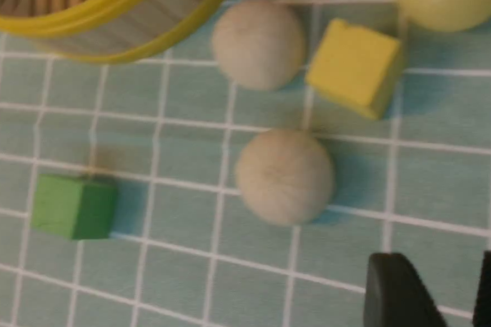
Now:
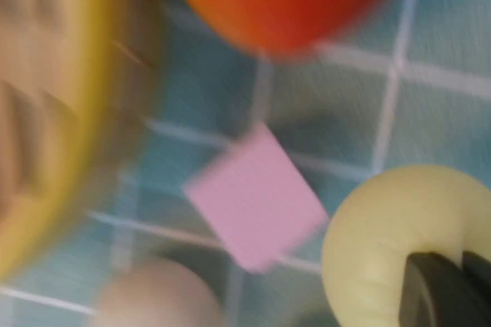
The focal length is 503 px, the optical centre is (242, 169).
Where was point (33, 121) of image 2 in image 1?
out of view
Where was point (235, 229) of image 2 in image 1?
out of view
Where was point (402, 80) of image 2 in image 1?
out of view
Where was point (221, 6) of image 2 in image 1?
out of view
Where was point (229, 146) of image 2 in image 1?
out of view
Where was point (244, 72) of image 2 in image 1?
out of view
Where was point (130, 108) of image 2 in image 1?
out of view
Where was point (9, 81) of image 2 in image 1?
out of view
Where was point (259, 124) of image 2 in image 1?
out of view
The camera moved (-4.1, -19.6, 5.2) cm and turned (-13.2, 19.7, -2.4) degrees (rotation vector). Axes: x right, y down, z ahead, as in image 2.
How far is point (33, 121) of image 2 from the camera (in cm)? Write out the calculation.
Match in image 1: out of view, so can't triangulate
Depth by eye ≈ 17.7 cm
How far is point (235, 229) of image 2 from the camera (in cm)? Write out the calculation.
Match in image 1: out of view, so can't triangulate
Depth by eye ≈ 17.4 cm
